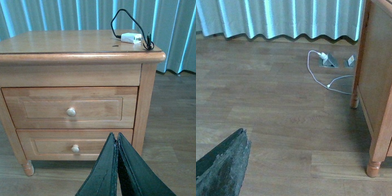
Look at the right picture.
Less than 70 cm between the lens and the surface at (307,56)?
no
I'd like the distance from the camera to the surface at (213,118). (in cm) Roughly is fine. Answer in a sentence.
Seen from the camera, the surface at (213,118) lies at a depth of 98 cm.
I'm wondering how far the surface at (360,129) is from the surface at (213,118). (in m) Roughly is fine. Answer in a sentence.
The distance of the surface at (213,118) from the surface at (360,129) is about 0.62 m.
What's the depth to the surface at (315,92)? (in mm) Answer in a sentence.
The surface at (315,92) sits 1117 mm from the camera.
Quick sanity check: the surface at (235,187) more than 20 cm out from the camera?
no
